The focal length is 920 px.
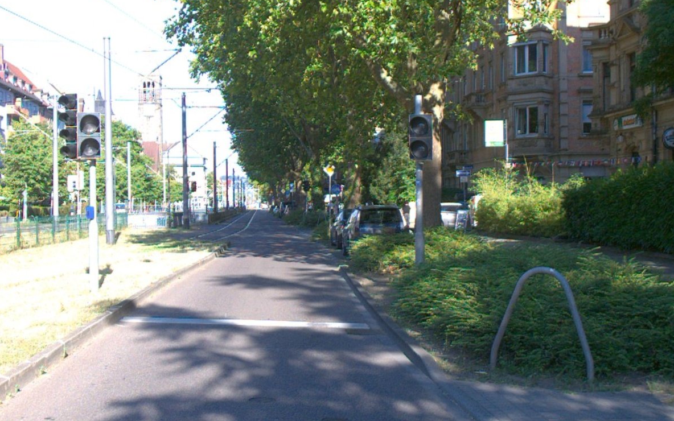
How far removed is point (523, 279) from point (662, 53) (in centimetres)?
980

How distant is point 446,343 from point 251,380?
9.86ft

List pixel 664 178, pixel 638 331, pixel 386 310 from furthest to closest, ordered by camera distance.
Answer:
1. pixel 664 178
2. pixel 386 310
3. pixel 638 331

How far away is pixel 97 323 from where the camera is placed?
10678 mm

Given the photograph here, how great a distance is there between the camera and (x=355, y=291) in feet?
53.0

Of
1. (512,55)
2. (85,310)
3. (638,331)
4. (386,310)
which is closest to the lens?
(638,331)

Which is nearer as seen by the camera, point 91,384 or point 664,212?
point 91,384

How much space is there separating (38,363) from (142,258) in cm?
1520

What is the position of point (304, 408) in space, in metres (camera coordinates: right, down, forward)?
(-0.25, 1.46, 7.10)

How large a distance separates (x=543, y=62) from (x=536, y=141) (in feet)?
30.5

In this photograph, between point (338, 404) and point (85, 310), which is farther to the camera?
point (85, 310)

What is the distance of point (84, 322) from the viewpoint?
10.3 meters

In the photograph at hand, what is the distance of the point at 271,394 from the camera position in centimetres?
746

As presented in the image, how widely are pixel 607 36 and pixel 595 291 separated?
1383 inches

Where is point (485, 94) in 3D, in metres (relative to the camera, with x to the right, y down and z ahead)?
(10.33, -7.74, 64.99)

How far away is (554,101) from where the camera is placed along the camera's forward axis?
56347mm

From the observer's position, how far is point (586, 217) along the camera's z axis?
27.9 meters

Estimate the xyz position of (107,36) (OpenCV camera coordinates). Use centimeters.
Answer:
(-873, -631, 3452)

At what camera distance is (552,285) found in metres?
10.0

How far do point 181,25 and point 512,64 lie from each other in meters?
39.0

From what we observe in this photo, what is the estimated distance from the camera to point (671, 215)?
21.8 m

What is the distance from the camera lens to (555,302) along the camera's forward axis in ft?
30.6

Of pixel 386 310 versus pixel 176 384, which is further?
pixel 386 310
